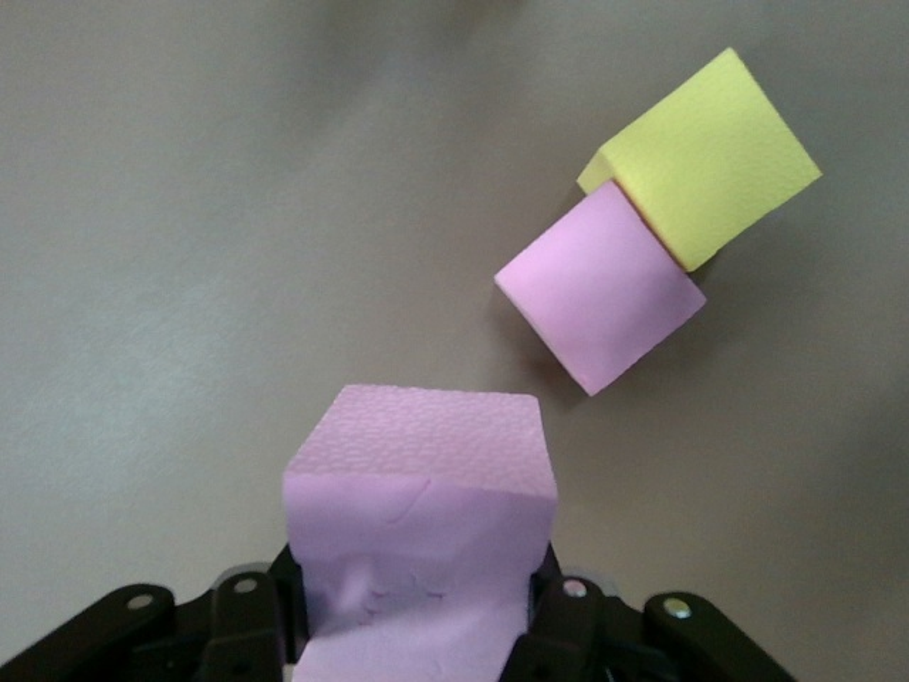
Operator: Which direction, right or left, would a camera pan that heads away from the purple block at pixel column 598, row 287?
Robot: left
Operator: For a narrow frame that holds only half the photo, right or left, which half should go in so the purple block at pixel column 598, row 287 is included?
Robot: right
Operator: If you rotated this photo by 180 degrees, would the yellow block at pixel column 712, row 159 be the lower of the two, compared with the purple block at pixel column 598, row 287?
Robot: yes
